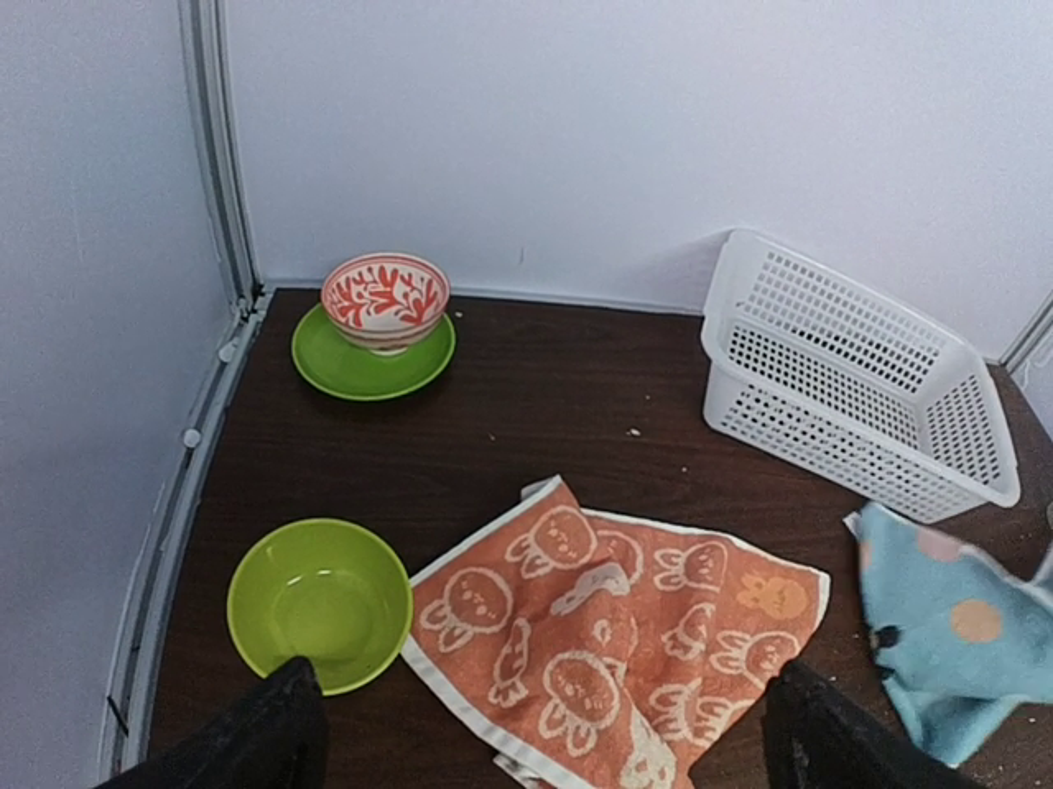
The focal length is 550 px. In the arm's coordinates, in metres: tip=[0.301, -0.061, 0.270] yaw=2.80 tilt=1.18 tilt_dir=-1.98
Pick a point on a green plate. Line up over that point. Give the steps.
Green plate: pixel (334, 365)
Where the gripper would land: (476, 788)
Gap right in the image ≈ -0.155 m
Gap up in the image ≈ 0.329 m
Image right, in the arm's axes = (cos(yaw), sin(yaw)) = (cos(2.80), sin(2.80)) = (-0.942, 0.335)
Image up, in the arm's axes = (-sin(yaw), cos(yaw)) = (-0.335, -0.942)
Move = gap right · image right + gap up · image up = -0.155 · (-0.942, 0.335) + 0.329 · (-0.335, -0.942) = (0.036, -0.362) m
New position = tip + move = (0.301, -0.061) + (0.036, -0.362) = (0.337, -0.423) m
Length of the move = √(0.036² + (-0.362)²) = 0.364 m
Lined up before the move (within 0.02 m)? 0.364 ≥ 0.02, so no
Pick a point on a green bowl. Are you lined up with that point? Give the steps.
Green bowl: pixel (320, 592)
Where the gripper would land: (476, 788)
Gap right in the image ≈ -0.112 m
Gap up in the image ≈ 0.113 m
Image right, in the arm's axes = (cos(yaw), sin(yaw)) = (cos(2.80), sin(2.80)) = (-0.942, 0.335)
Image up, in the arm's axes = (-sin(yaw), cos(yaw)) = (-0.335, -0.942)
Move = gap right · image right + gap up · image up = -0.112 · (-0.942, 0.335) + 0.113 · (-0.335, -0.942) = (0.068, -0.144) m
New position = tip + move = (0.301, -0.061) + (0.068, -0.144) = (0.369, -0.205) m
Length of the move = √(0.068² + (-0.144)²) = 0.159 m
Lined up (within 0.02 m)? 0.159 ≥ 0.02, so no
